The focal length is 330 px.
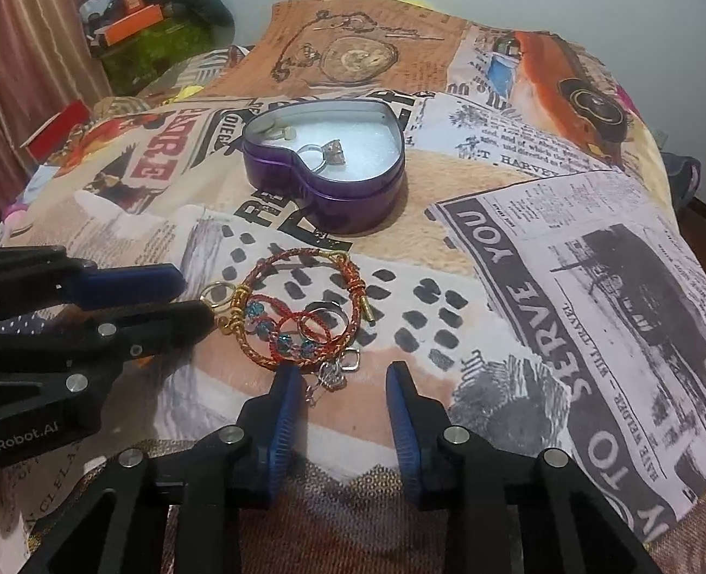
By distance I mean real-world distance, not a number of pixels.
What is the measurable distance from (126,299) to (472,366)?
0.501 ft

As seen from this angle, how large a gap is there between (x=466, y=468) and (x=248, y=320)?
0.106 metres

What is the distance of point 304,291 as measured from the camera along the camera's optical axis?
0.154m

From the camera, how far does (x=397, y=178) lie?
0.172m

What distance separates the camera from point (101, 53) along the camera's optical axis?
3.220 ft

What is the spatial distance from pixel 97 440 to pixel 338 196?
0.509 ft

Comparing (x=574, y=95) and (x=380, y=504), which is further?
(x=574, y=95)

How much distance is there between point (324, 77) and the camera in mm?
457

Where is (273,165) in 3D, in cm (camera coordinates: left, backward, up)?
(4.4, -17.6, 6.8)

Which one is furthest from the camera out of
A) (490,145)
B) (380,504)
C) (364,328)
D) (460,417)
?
(490,145)

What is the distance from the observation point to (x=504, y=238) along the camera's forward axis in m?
0.171

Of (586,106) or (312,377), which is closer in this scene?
(312,377)

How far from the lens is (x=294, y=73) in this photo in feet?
1.505

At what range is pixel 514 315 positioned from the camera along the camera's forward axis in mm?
140

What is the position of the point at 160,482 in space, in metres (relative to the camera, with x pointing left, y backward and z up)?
(0.044, -0.058, -0.045)

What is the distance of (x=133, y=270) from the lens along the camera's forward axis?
0.127 metres

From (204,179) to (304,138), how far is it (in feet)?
0.257

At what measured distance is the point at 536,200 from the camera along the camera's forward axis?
19.1 centimetres

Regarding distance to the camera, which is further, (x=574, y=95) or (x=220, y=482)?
(x=574, y=95)

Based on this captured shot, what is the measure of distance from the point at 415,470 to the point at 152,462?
0.210 ft

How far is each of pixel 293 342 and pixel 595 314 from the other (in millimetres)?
147

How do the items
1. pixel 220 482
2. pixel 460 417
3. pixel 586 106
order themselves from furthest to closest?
pixel 586 106, pixel 460 417, pixel 220 482

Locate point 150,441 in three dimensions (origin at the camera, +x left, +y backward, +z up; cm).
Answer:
(7.3, -9.6, -5.6)
